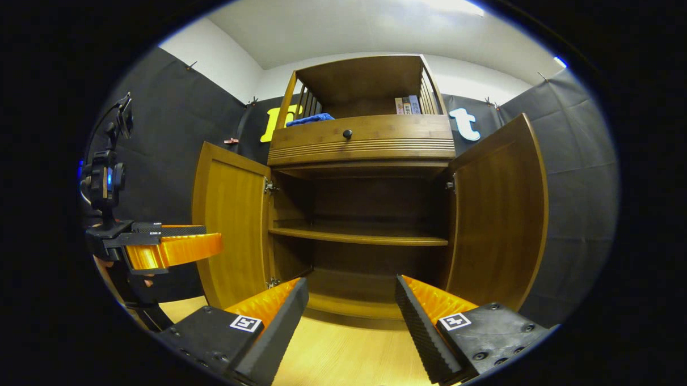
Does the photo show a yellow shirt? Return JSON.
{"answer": false}
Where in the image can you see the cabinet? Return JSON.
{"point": [362, 141]}
